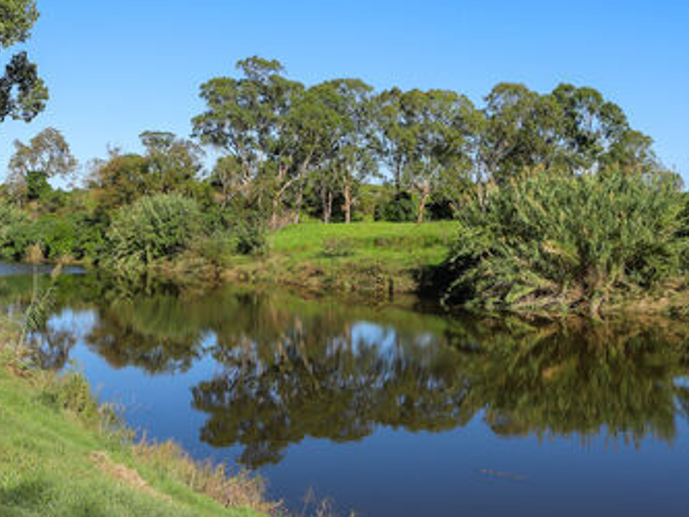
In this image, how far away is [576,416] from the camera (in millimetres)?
14906

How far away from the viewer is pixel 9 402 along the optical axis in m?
10.5

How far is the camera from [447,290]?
34922mm

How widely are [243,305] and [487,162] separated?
119 feet

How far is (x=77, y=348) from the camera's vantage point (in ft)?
72.8

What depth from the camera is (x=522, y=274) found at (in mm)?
28434

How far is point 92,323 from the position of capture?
89.6 feet

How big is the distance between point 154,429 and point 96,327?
1355cm

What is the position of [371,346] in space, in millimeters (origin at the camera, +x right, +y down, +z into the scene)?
(853, 2828, 22997)

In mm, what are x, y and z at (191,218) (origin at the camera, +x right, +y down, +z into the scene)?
(-11184, -2982, 50428)

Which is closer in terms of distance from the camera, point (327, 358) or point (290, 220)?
point (327, 358)

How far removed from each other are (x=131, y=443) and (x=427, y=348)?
12.6m

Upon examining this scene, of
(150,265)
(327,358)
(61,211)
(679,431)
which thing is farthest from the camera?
(61,211)

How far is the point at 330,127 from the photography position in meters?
64.4

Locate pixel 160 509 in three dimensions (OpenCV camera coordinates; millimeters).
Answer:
(-1668, 2257, 6398)

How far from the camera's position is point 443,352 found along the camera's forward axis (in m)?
21.7

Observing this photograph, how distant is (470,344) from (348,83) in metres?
48.3

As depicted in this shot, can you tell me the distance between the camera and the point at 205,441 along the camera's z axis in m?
13.4

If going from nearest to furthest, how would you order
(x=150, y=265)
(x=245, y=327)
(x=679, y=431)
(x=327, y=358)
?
(x=679, y=431), (x=327, y=358), (x=245, y=327), (x=150, y=265)

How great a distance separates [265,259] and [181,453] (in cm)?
3631

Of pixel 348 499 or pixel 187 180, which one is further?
pixel 187 180

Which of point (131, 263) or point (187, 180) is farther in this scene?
point (187, 180)

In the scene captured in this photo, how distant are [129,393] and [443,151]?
5132 cm
